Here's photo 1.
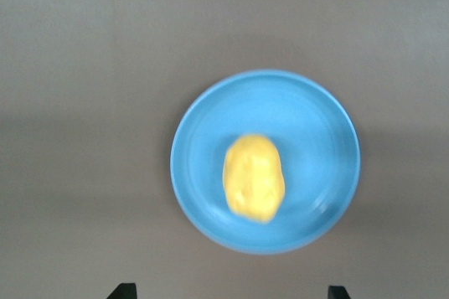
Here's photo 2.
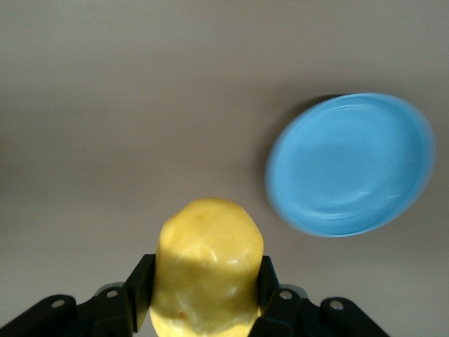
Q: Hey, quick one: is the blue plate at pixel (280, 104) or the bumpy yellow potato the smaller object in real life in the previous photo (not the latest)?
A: the bumpy yellow potato
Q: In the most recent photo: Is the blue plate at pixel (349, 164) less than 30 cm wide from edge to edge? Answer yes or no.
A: yes
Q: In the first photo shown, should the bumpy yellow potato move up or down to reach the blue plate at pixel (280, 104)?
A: up
